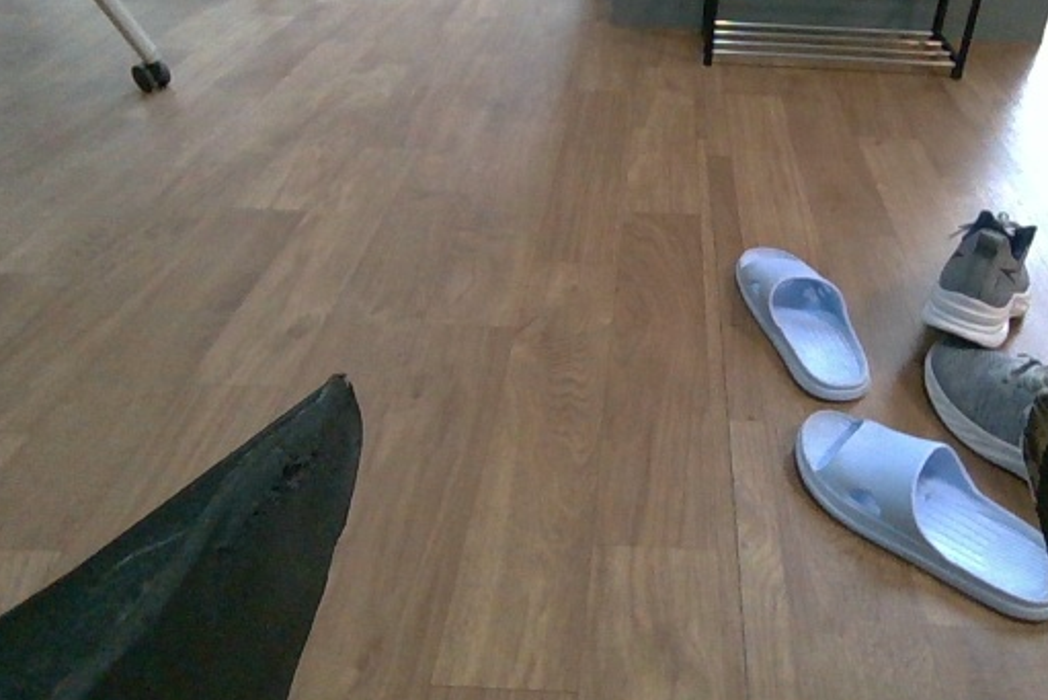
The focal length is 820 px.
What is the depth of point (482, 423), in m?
0.79
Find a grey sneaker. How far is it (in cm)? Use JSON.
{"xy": [979, 292], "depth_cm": 87.0}
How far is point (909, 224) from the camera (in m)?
1.10
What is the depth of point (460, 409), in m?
0.81
